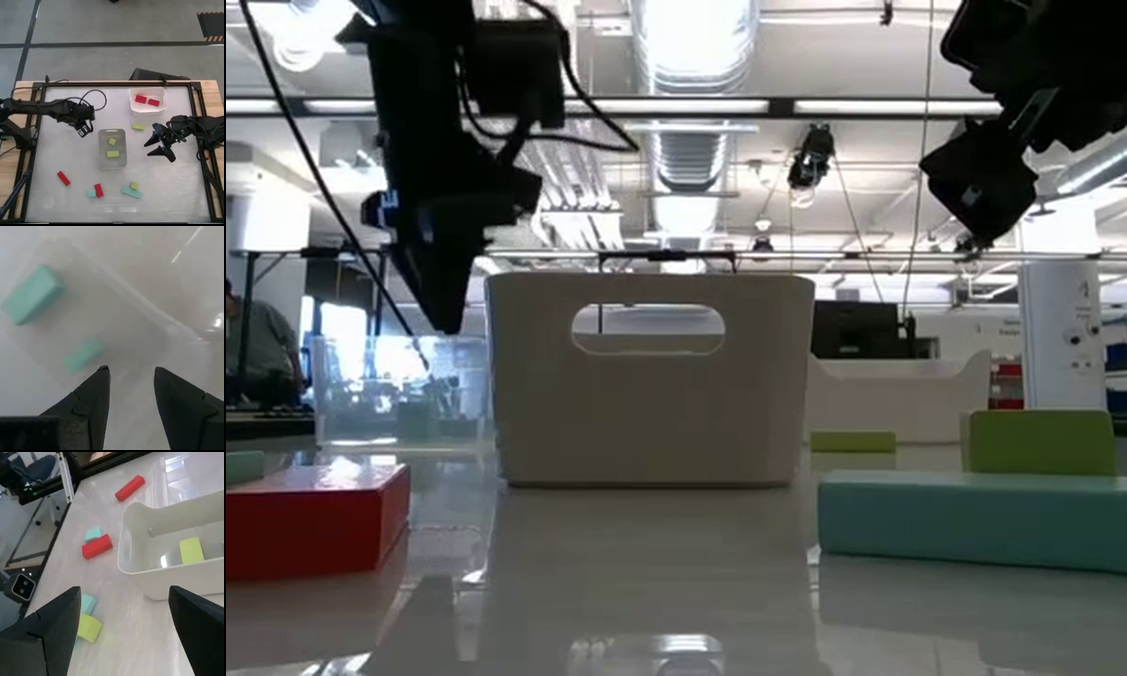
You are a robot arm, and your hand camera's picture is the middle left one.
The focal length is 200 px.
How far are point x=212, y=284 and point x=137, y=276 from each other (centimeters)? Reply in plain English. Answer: 6.9 cm or so.
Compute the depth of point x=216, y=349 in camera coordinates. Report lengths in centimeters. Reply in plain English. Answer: About 18.4 cm.
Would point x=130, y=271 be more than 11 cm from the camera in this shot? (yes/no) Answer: Yes.
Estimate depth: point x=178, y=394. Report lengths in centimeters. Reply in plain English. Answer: That's 7.4 cm.
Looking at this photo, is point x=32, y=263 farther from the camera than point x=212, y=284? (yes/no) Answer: Yes.
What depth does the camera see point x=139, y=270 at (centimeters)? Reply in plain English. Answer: I'd say 19.4 cm.
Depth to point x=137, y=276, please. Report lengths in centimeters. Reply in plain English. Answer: 19.5 cm or so.
